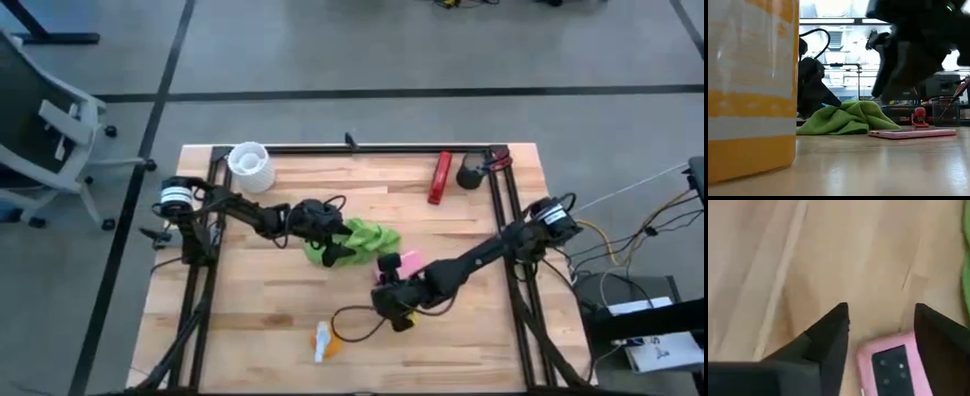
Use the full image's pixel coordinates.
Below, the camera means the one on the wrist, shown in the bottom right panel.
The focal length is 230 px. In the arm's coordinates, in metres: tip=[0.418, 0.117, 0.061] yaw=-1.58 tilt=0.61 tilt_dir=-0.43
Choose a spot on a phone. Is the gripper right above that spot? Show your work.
Phone: pixel (894, 372)
Spot straight below the gripper: (856, 317)
Offset right in the image ≈ 0.025 m
Offset up in the image ≈ -0.038 m
Image right, in the arm's axes = (cos(yaw), sin(yaw)) = (cos(-1.58), sin(-1.58)) = (-0.009, -1.000)
Image up, in the arm's axes = (-sin(yaw), cos(yaw)) = (1.000, -0.009)
Move = offset right × image right + offset up × image up = 0.025 × (-0.009, -1.000) + (-0.038) × (1.000, -0.009) = (-0.038, -0.025) m
Target = tip + move = (0.418, 0.117) + (-0.038, -0.025) = (0.380, 0.092) m
Distance to move = √((-0.038)² + (-0.025)²) = 0.045 m
Lined up (within 0.02 m)? 0.045 ≥ 0.02, so no
